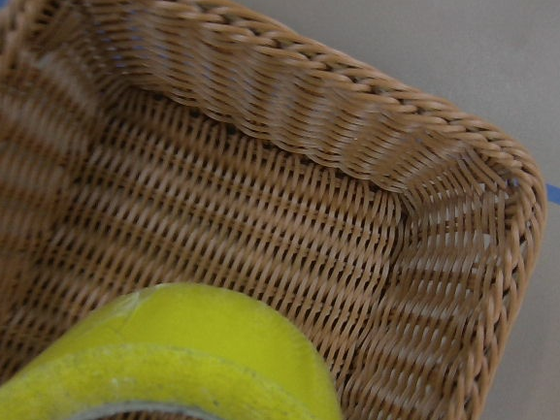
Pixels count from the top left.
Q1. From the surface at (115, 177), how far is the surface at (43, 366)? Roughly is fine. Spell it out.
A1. six inches

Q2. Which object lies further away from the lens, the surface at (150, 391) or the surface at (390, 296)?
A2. the surface at (390, 296)

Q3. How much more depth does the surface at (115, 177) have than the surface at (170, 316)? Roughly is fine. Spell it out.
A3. five inches

